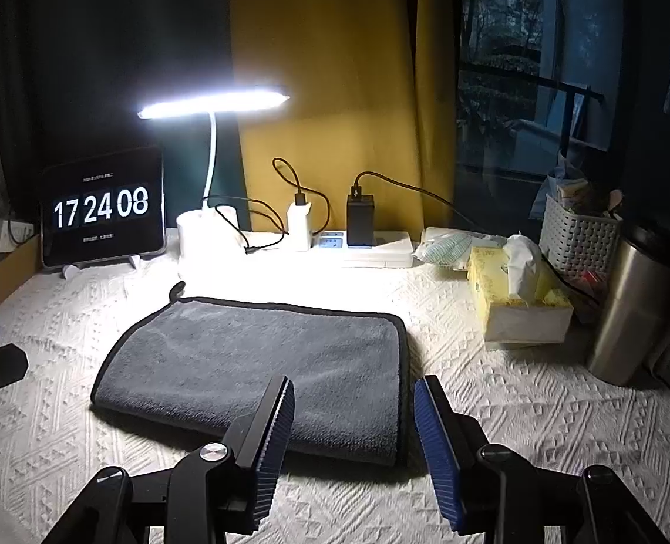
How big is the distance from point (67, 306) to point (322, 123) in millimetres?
462

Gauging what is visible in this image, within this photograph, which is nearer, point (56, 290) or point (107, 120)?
point (56, 290)

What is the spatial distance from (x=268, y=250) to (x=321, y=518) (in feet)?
1.373

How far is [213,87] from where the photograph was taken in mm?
486

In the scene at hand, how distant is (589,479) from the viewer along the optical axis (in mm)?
57

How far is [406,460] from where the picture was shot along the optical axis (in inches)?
9.81

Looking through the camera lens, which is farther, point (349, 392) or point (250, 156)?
point (250, 156)

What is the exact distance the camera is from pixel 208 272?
509 millimetres

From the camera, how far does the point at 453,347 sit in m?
0.369

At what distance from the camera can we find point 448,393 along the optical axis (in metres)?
0.314

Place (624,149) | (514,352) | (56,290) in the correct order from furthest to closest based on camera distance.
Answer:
(624,149) → (56,290) → (514,352)

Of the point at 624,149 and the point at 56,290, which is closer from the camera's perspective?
the point at 56,290

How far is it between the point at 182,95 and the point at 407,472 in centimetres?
58.4

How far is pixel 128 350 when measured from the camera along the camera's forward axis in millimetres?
329

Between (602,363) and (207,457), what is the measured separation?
15.11 inches

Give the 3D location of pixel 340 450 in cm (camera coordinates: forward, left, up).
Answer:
(24.6, -0.3, -13.3)

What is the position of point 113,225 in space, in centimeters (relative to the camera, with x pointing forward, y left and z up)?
(52.7, 37.5, 8.3)

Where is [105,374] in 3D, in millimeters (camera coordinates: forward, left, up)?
(300, 232, -99)

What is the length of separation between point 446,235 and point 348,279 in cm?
15.5

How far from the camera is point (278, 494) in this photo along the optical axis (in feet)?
0.759

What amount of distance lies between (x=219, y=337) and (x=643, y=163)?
2.236 m

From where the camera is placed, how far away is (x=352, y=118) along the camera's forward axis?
46.8 centimetres

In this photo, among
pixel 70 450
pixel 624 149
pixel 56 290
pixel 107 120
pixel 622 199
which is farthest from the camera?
pixel 624 149
